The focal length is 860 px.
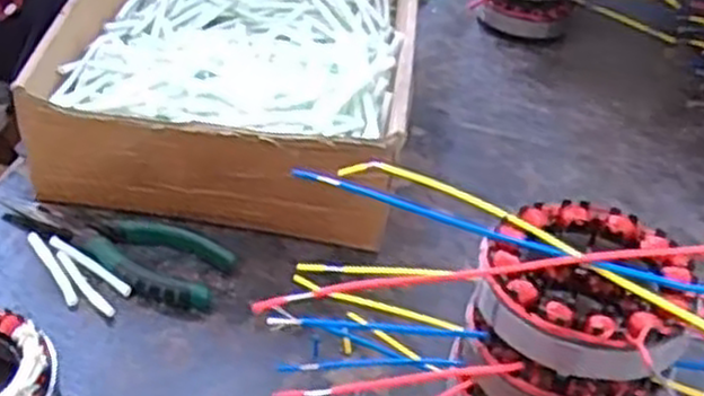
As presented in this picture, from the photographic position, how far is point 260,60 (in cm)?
59.9

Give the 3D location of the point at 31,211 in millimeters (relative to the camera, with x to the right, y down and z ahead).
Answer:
(-204, 9, 528)

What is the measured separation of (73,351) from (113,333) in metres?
0.03

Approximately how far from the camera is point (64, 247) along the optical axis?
0.51 meters

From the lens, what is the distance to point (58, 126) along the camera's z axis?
1.667 ft

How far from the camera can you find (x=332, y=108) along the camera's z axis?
55.3cm

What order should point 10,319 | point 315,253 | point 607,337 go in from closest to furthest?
point 607,337 → point 10,319 → point 315,253

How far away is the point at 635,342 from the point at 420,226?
0.742ft

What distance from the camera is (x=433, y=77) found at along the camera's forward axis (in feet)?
2.42

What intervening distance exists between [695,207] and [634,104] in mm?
132

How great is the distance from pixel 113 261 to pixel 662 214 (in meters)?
0.38

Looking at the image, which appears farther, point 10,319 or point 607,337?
point 10,319

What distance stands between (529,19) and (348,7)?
17.3 cm

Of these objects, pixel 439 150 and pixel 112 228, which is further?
pixel 439 150

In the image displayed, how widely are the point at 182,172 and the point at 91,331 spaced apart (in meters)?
0.12

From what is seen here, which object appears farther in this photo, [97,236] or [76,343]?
[97,236]

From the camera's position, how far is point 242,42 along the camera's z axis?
0.64 m

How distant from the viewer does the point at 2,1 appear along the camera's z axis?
0.76m

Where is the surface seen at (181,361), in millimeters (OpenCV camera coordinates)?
(-94, 90, 468)

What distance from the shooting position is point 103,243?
51.1 cm

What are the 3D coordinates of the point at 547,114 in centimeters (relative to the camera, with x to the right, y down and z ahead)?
(15.6, -6.8, 71.3)

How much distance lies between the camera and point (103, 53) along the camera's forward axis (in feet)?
1.88

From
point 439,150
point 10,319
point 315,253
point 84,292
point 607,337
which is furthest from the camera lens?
point 439,150
